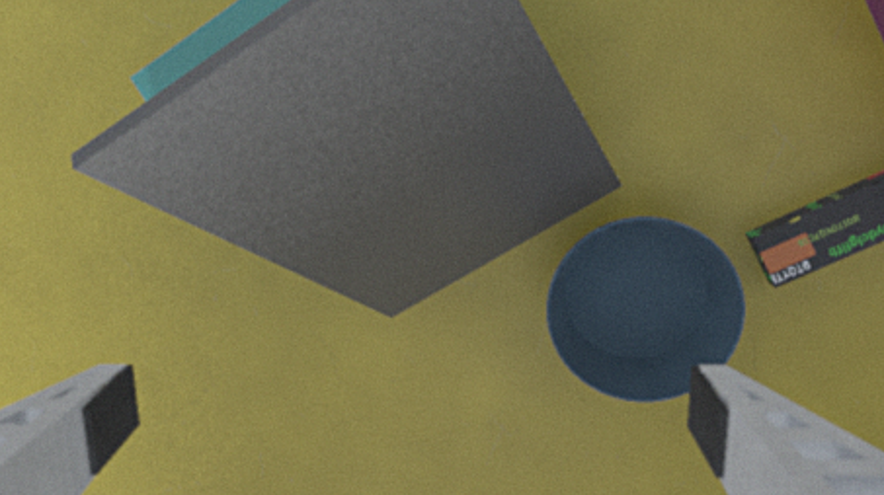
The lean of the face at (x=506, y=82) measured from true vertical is 37°.
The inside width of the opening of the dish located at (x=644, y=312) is 10 cm.
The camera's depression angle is 74°.
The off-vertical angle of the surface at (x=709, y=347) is 16°.
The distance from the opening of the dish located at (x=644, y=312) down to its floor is 3 cm.
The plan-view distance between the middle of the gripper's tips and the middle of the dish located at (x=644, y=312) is 11 cm.
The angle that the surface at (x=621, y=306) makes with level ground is 0°.
